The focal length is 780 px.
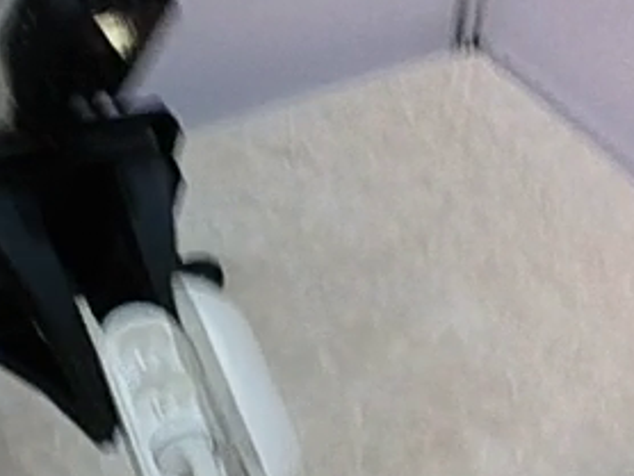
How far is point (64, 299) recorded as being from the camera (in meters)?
0.206

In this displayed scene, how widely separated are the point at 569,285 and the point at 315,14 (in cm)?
38.9

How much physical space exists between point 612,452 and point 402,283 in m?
0.216

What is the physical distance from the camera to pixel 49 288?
0.674ft

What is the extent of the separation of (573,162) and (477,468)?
37.0cm

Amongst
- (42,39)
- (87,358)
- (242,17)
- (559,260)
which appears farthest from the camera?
(242,17)

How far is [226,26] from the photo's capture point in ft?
2.496

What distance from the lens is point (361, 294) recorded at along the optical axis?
2.047 ft

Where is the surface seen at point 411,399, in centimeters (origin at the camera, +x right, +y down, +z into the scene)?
(7.0, 11.6, 55.4)

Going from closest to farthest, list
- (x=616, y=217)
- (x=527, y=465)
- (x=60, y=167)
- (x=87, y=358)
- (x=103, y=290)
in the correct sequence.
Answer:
(x=87, y=358) → (x=60, y=167) → (x=103, y=290) → (x=527, y=465) → (x=616, y=217)

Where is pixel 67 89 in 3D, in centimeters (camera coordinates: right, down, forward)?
(-6.7, -4.1, 20.0)

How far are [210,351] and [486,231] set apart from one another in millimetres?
528

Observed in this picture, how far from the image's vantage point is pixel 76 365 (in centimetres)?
20.0

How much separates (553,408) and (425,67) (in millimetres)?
454

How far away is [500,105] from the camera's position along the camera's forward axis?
82.3 centimetres

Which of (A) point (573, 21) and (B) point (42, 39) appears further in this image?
(A) point (573, 21)

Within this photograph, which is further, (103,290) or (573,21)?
(573,21)

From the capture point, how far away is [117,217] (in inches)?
9.29

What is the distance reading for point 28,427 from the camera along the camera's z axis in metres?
0.516

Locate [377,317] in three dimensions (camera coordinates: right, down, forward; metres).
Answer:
(0.048, 0.062, 0.608)

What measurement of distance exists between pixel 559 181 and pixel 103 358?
24.57 inches

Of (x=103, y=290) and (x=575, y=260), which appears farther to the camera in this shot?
(x=575, y=260)

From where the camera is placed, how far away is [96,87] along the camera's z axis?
204 millimetres
